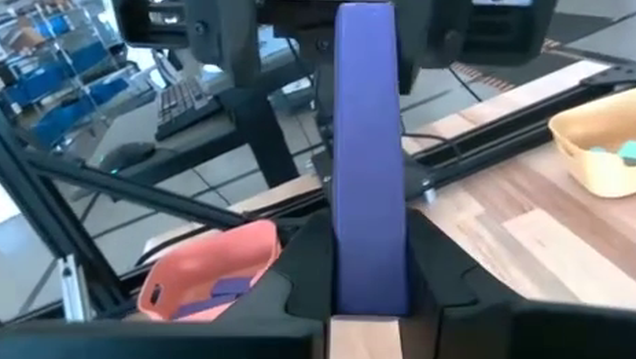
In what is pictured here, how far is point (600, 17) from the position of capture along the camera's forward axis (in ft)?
10.565

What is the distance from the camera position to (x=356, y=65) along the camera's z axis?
107 millimetres

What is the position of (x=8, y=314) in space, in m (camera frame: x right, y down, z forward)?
(-1.500, 0.652, 2.163)

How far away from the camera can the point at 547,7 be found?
0.183m

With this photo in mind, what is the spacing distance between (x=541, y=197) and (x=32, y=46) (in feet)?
13.956

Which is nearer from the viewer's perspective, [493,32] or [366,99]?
[366,99]

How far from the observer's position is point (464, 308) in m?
0.064

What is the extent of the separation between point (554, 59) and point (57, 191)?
3.204 metres

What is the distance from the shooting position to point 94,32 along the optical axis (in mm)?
3913

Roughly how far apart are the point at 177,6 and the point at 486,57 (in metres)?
0.138

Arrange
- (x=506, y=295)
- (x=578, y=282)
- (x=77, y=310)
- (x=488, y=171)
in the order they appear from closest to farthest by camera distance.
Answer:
(x=506, y=295) → (x=578, y=282) → (x=77, y=310) → (x=488, y=171)

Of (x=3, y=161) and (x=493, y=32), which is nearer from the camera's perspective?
(x=493, y=32)

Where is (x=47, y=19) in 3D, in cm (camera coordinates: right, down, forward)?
(-231.0, -135.9, 369.4)

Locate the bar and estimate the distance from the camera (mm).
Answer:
(363, 142), 101 mm

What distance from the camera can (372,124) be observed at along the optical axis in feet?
0.335

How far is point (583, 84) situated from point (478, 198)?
0.255 m

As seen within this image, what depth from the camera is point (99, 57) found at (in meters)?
3.958

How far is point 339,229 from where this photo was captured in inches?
3.69
